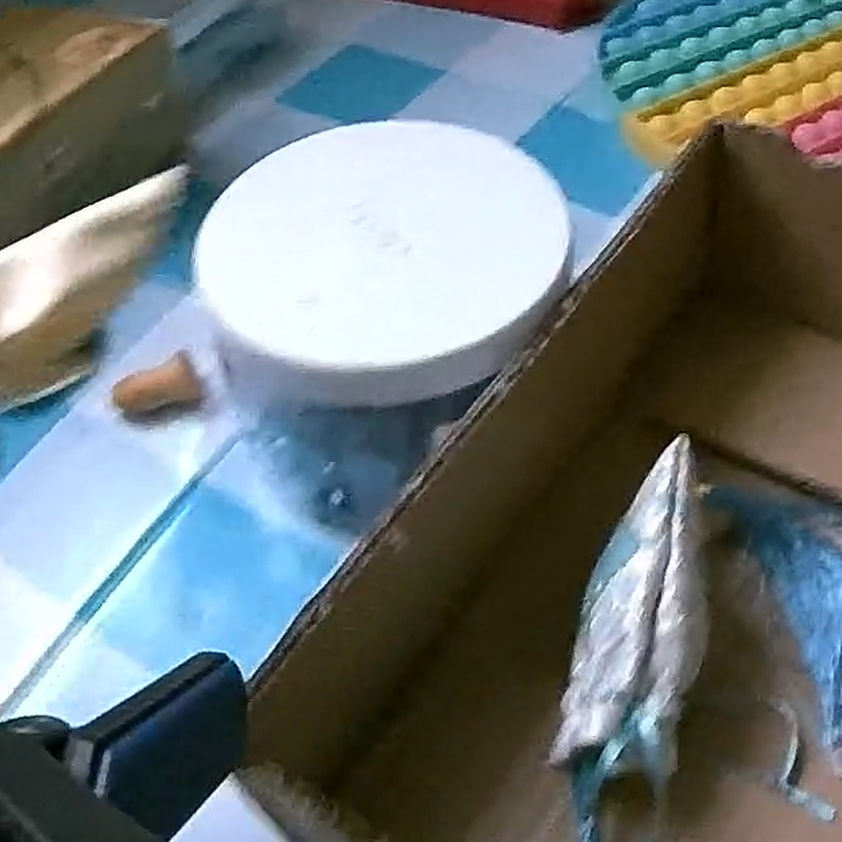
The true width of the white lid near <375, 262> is 92 mm.
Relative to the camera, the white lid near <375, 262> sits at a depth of 238 mm.
